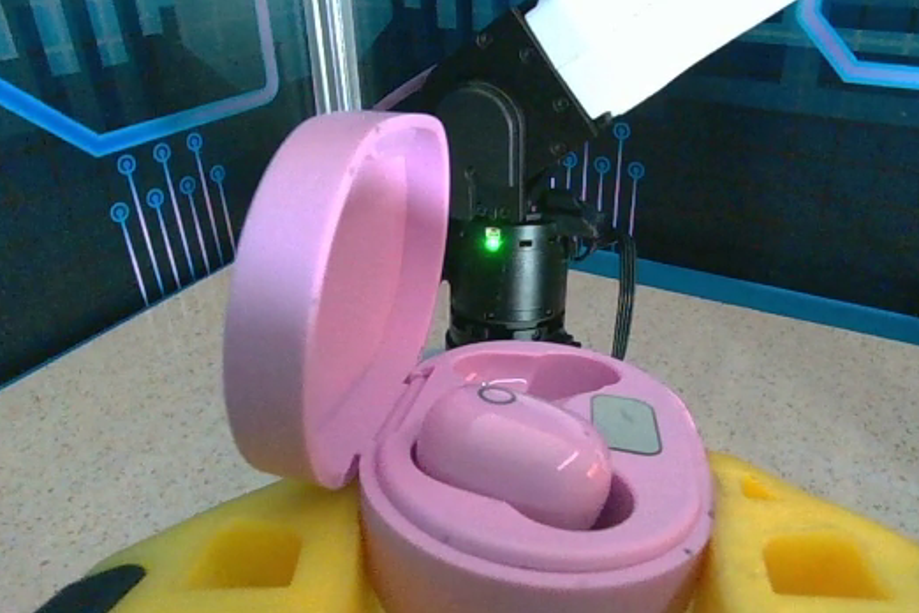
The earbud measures 11 mm across.
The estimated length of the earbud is 20 mm.
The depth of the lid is 56 mm.
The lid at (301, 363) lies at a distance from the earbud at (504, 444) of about 22 mm.
